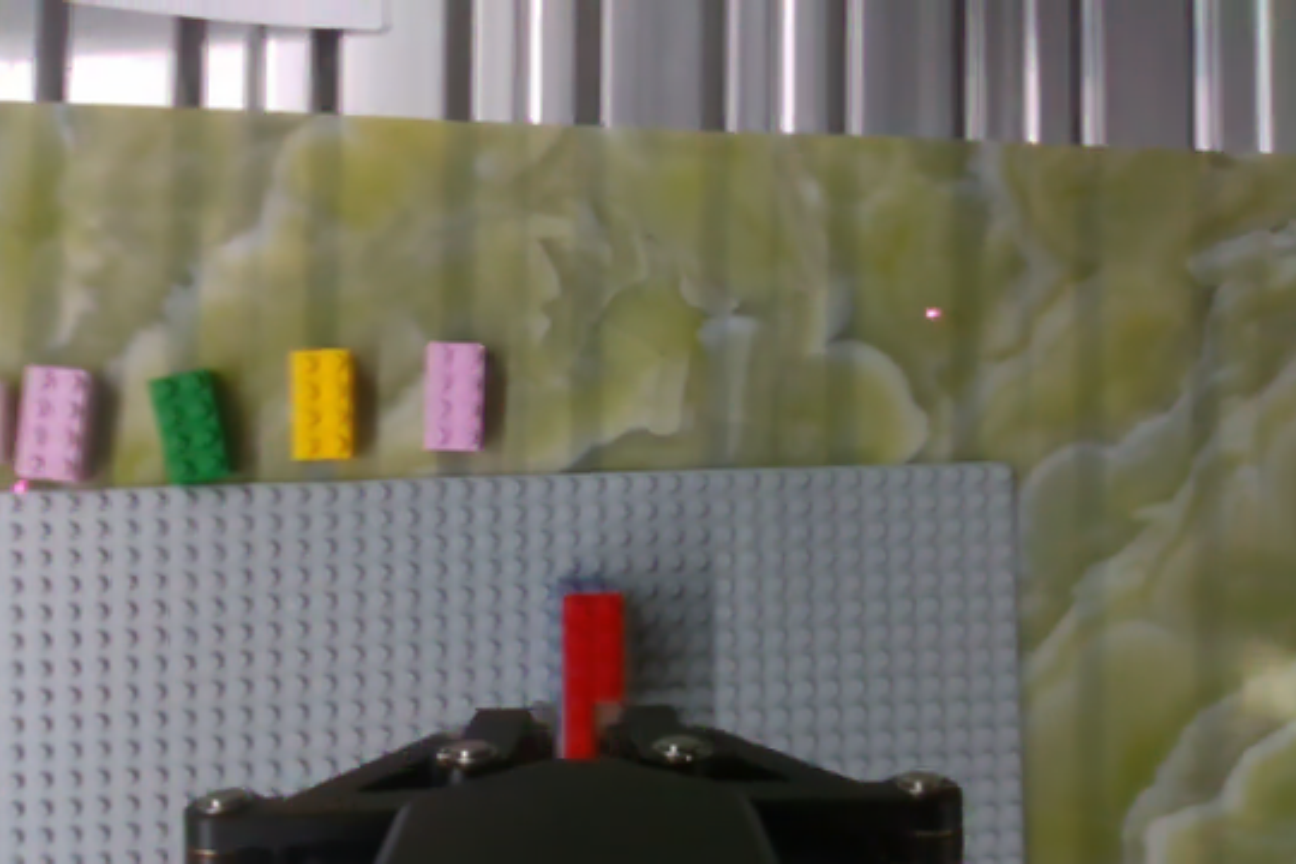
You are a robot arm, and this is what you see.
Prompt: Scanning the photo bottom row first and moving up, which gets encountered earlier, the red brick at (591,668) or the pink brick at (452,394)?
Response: the red brick

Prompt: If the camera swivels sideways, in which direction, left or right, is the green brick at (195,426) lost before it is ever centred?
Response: right

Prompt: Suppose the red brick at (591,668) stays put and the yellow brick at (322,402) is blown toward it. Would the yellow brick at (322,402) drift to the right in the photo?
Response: yes

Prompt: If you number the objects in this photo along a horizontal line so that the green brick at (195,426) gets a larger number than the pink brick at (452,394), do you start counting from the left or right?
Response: right

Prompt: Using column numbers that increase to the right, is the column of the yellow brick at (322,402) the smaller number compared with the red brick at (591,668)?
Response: yes

